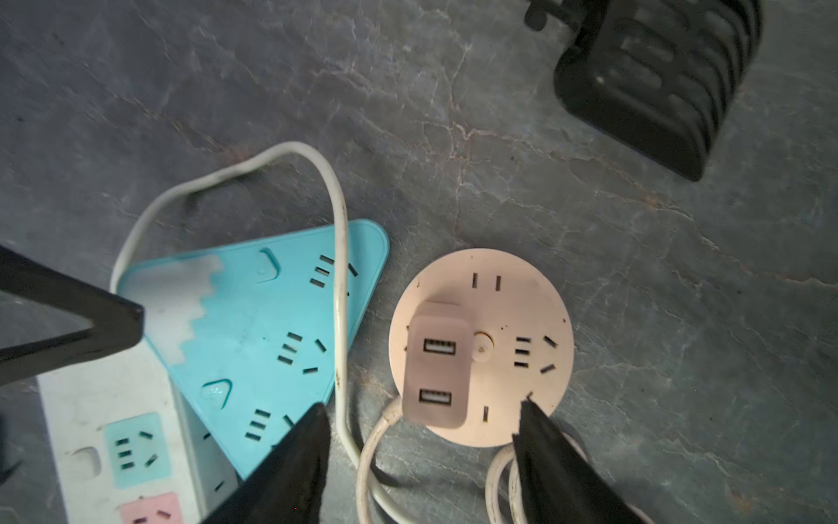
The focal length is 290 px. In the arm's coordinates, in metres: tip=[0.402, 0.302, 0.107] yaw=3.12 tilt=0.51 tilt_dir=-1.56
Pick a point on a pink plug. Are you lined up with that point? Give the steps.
Pink plug: at (435, 367)
Where the gripper would land: (420, 400)
Error right in the picture ≈ 0.006 m
Error up in the picture ≈ 0.012 m
Picture right, in the arm's axes = (cos(yaw), sin(yaw)) = (cos(3.12), sin(3.12)) = (-1.000, 0.022)
Picture up, in the arm's axes = (-sin(yaw), cos(yaw)) = (-0.022, -1.000)
Move = error right · picture right + error up · picture up = 0.006 · (-1.000, 0.022) + 0.012 · (-0.022, -1.000) = (-0.006, -0.012) m
Goal = tip + move = (0.402, 0.302) + (-0.006, -0.012) = (0.396, 0.290) m
Length of the move = √((-0.006)² + (-0.012)²) = 0.013 m
Lined up (within 0.02 m)? 0.013 < 0.02, so yes
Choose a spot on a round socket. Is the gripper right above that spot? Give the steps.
Round socket: at (512, 299)
Where the gripper would land: (420, 400)
Error right in the picture ≈ 0.049 m
Error up in the picture ≈ 0.032 m
Picture right, in the arm's axes = (cos(yaw), sin(yaw)) = (cos(3.12), sin(3.12)) = (-1.000, 0.022)
Picture up, in the arm's axes = (-sin(yaw), cos(yaw)) = (-0.022, -1.000)
Move = error right · picture right + error up · picture up = 0.049 · (-1.000, 0.022) + 0.032 · (-0.022, -1.000) = (-0.050, -0.031) m
Goal = tip + move = (0.402, 0.302) + (-0.050, -0.031) = (0.352, 0.271) m
Length of the move = √((-0.050)² + (-0.031)²) = 0.059 m
Lined up (within 0.02 m)? 0.059 ≥ 0.02, so no
